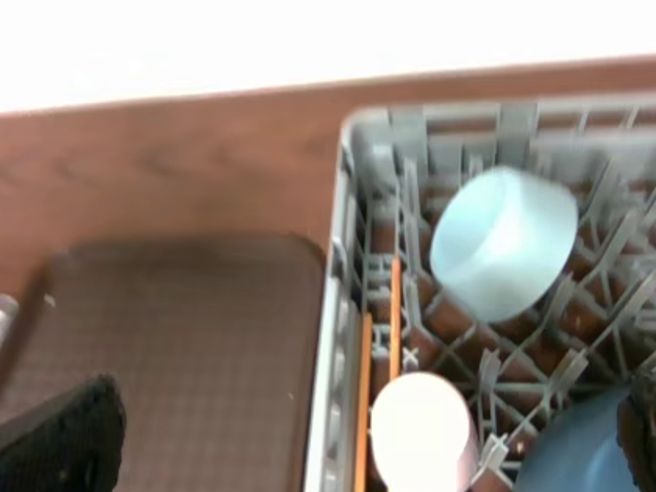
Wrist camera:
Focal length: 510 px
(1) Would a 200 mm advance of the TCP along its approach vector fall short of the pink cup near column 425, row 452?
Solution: Nope.
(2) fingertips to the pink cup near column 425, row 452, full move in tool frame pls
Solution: Right 3.4 cm, down 15.8 cm, forward 13.4 cm.
